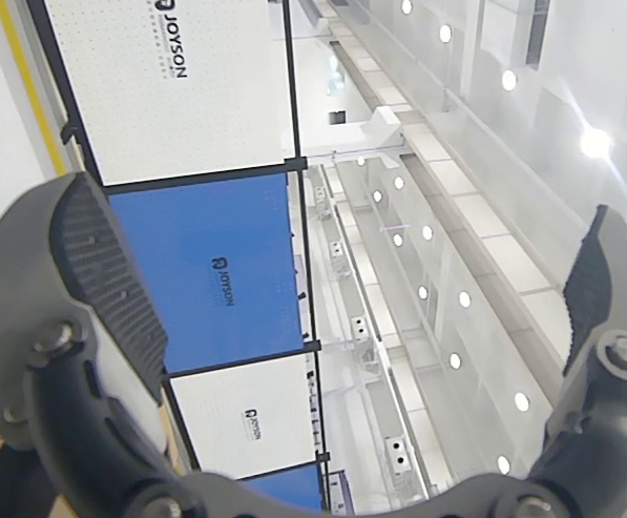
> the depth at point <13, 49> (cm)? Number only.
201.3
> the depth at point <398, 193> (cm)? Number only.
1139.7
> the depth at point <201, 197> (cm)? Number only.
275.1
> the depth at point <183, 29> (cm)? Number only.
218.3
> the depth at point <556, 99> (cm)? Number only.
859.2
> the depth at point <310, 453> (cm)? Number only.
441.2
